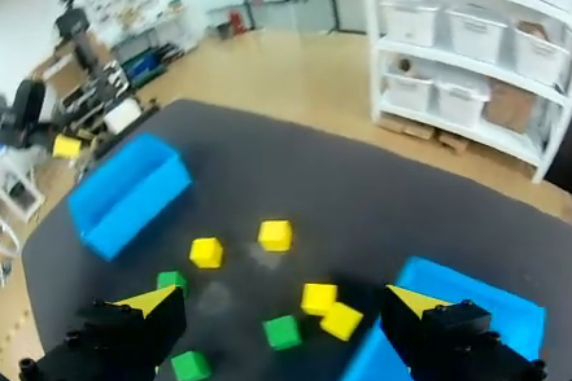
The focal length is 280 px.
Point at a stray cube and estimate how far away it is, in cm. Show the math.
Location: (276, 232)
Edges: (258, 236), (291, 236)
Size in pixels = 291 - 258 = 33 px
True size ≈ 4.1 cm
Depth = focal length × true size / size in pixels = 280 × 4.1 / 33 = 34.8 cm
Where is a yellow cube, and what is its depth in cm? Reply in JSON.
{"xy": [340, 323], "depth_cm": 25.5}
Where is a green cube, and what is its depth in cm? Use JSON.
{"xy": [282, 329], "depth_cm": 26.1}
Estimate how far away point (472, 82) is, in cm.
113.7
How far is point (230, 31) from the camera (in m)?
3.78
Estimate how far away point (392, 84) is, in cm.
142.6
